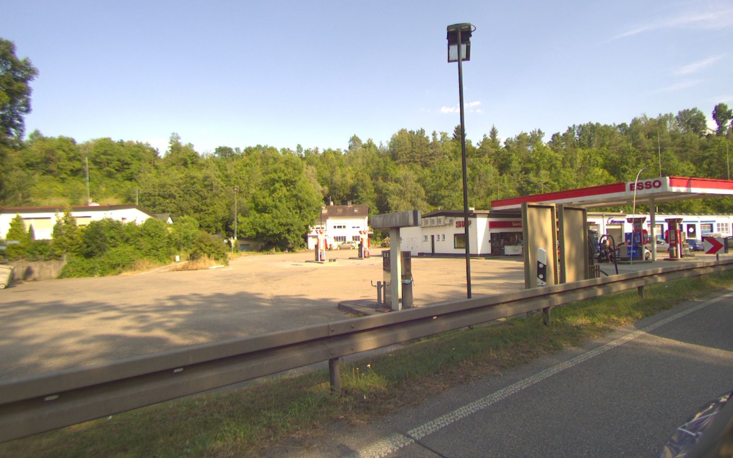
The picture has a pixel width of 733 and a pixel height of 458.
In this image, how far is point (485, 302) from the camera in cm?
1178

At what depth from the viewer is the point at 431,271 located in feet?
78.8

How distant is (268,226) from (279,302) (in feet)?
179

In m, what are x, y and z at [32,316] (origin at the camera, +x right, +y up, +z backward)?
(-9.39, -2.36, -11.35)

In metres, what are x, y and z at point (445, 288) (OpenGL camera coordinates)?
(2.92, -2.12, -14.95)

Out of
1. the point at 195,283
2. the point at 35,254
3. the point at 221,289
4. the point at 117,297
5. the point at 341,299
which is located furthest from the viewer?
the point at 35,254

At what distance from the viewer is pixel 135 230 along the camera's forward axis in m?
42.6

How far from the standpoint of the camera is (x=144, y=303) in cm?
1342

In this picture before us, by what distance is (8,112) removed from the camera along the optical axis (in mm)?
23789

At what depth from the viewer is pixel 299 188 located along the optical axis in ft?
226

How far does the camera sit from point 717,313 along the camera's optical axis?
23.7 ft

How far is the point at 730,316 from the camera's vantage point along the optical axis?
23.1ft

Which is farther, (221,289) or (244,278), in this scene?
(244,278)

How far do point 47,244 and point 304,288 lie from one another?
3731 cm

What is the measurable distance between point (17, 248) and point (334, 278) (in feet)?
121

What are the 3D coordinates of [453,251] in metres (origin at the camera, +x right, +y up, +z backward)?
(8.90, -2.18, -41.02)

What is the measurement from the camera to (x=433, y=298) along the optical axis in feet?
41.5

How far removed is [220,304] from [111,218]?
124ft

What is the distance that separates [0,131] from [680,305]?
101 ft

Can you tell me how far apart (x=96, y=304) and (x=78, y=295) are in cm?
391

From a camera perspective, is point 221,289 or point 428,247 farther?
point 428,247

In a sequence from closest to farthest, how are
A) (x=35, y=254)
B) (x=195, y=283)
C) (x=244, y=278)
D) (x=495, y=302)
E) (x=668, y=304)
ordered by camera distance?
(x=668, y=304) < (x=495, y=302) < (x=195, y=283) < (x=244, y=278) < (x=35, y=254)

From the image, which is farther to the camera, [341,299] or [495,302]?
[341,299]
